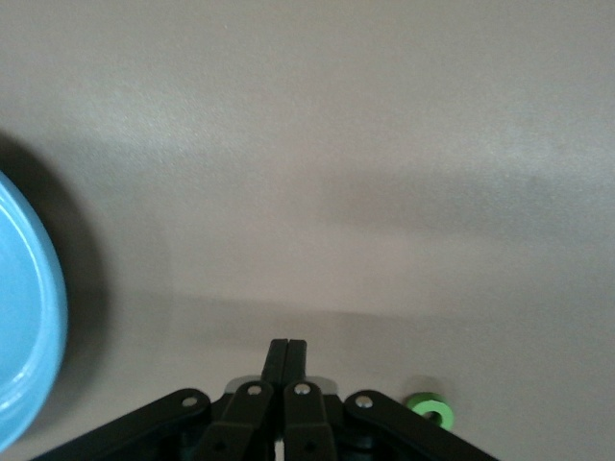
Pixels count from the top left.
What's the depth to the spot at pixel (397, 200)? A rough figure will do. 188 millimeters, roughly.
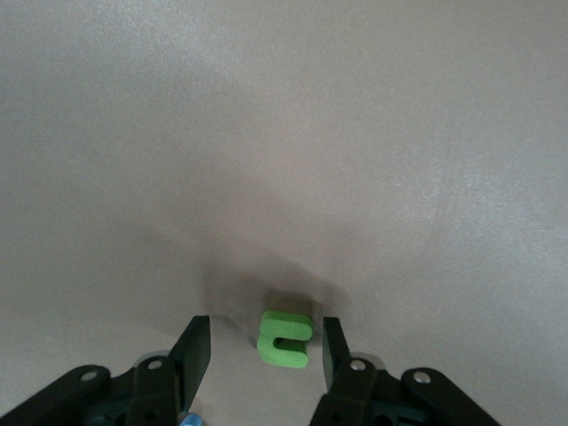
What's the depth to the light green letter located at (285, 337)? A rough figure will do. 153 millimeters, roughly.
